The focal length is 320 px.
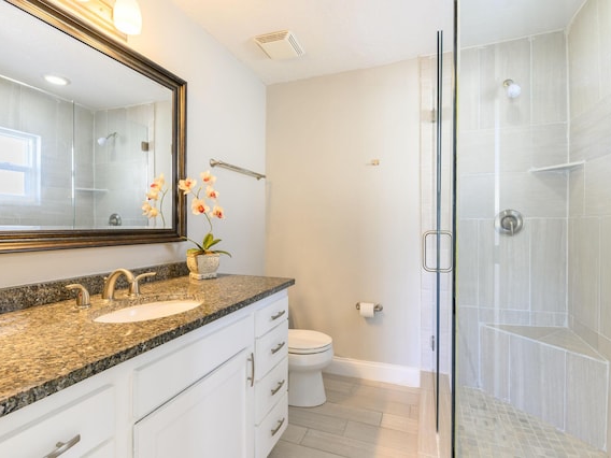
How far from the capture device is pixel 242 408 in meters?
1.23

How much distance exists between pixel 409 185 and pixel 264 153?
1.21 meters

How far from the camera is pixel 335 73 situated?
97.6 inches

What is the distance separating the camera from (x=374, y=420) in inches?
73.6

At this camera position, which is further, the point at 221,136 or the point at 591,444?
the point at 221,136

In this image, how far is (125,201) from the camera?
4.89 ft

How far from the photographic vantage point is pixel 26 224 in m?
1.11

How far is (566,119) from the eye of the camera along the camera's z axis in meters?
1.81

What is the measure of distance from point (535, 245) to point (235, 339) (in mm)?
1810

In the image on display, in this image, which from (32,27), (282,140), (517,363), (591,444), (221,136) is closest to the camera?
(32,27)

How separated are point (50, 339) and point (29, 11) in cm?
116

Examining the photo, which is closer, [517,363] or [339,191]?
[517,363]

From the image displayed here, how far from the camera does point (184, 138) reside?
70.5 inches

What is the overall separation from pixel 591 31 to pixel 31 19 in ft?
8.22

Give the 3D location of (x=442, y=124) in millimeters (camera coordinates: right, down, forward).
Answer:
(826, -632, 1914)

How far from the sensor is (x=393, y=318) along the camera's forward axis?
7.68 feet

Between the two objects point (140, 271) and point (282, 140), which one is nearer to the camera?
point (140, 271)

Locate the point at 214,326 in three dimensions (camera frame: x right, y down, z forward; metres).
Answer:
(-0.31, 0.33, 1.08)

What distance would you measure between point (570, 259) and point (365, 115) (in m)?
1.59

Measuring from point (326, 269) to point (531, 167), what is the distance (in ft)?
4.92

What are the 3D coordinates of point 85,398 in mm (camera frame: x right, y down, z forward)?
(-460, 355, 666)

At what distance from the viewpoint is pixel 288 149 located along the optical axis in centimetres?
263

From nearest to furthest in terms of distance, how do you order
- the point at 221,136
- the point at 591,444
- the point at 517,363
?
1. the point at 591,444
2. the point at 517,363
3. the point at 221,136
